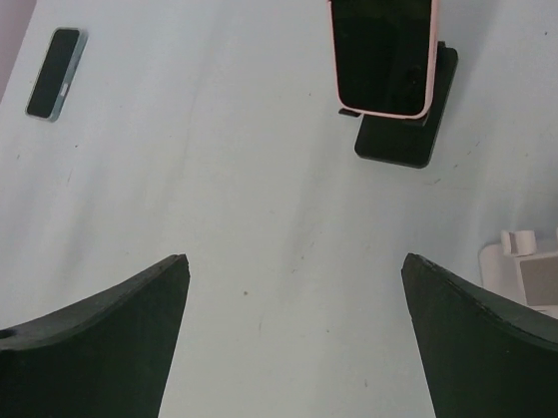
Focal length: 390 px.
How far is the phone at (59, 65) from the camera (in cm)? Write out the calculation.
Real size ≈ 15.0 cm
Edge pixels: (40, 118), (73, 28)
Size in pixels = √((73 - 40)² + (118 - 28)²) = 96 px
Depth = focal length × real size / size in pixels = 390 × 15.0 / 96 = 60.9 cm
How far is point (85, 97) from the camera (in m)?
0.573
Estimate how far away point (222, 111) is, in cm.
46.0
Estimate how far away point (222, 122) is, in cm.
45.7
